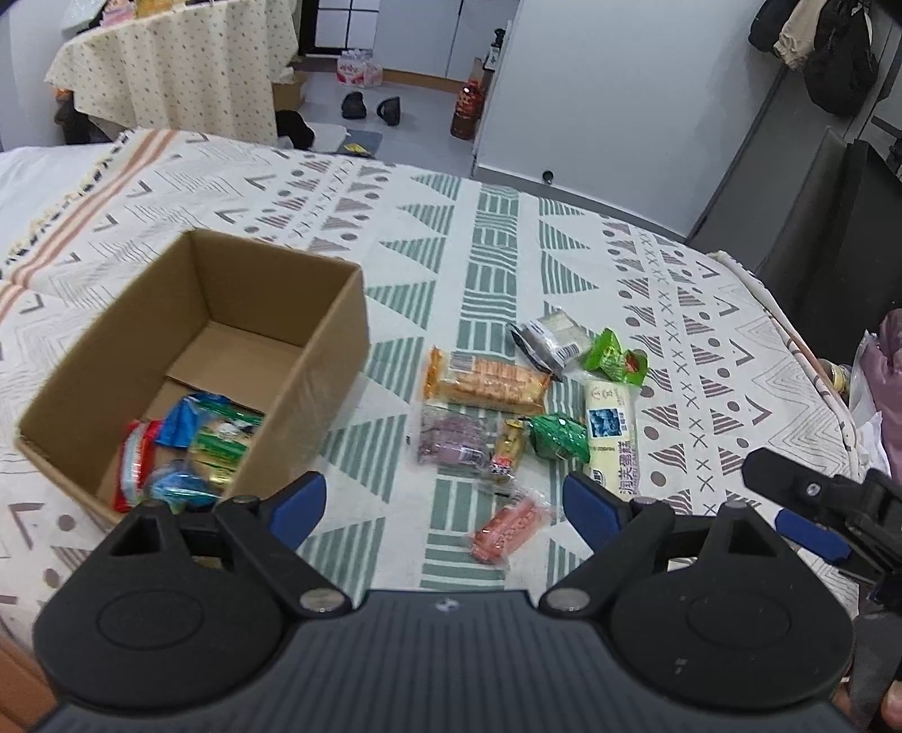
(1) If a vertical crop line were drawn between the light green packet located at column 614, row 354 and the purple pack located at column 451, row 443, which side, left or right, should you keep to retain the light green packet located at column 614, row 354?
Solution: right
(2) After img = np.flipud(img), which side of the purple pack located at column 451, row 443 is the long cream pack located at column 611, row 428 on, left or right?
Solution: right
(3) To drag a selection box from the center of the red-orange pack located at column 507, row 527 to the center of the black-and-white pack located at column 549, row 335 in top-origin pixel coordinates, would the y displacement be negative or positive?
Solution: negative
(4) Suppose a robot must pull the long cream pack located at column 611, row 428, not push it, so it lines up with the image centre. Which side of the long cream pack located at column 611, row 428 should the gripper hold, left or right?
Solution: left
